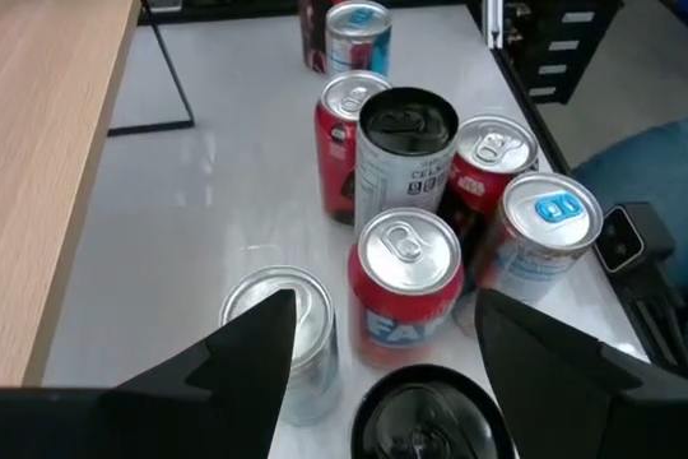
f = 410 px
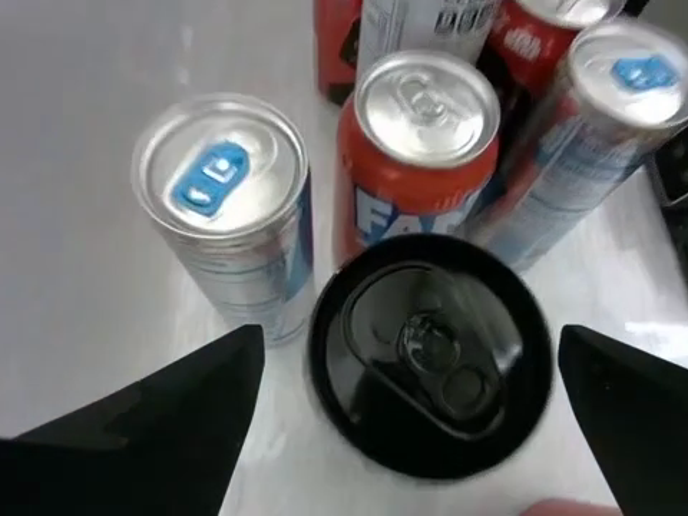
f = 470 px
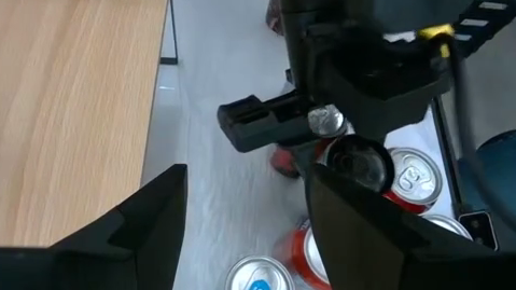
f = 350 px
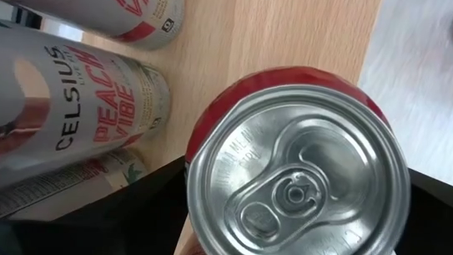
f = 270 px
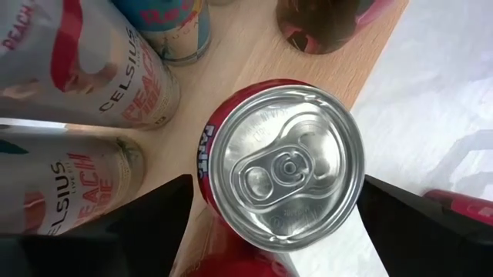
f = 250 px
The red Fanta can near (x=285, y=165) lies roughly 3.2 centimeters from the fingertips.
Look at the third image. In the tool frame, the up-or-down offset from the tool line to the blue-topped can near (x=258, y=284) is 15.1 centimeters down.
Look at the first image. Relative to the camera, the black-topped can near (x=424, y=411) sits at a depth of 14.5 centimeters.
